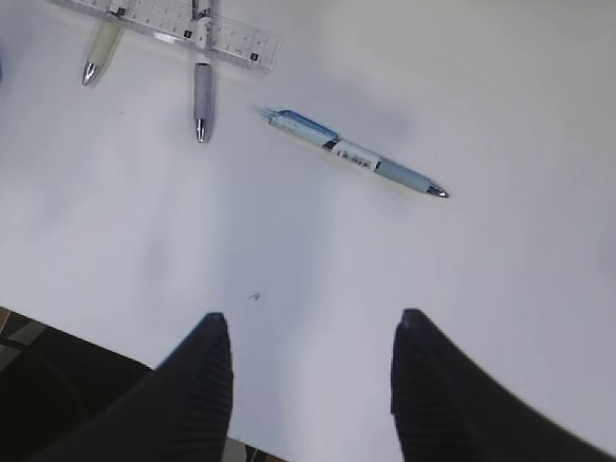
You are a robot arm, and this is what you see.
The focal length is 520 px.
**How far away from the viewer does the spot at pixel x=408, y=13 sit? I need it in cm. Leave out the unit.**
37.6

**Say the depth of the spot at pixel x=216, y=151. I need it in cm. Leave out the unit.**
37.5

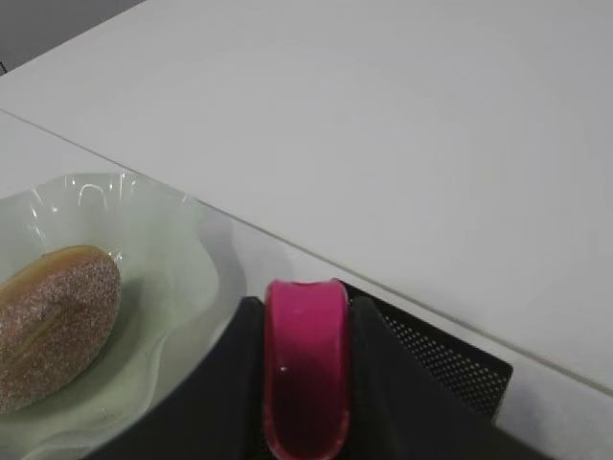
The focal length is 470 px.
**How far away from the viewer does the spot at pixel x=443, y=125 sit? I need it in cm. Leave out the unit.**
43.3

**Say the depth of the spot at pixel x=378, y=246. I need it in cm. Leave out the unit.**
33.8

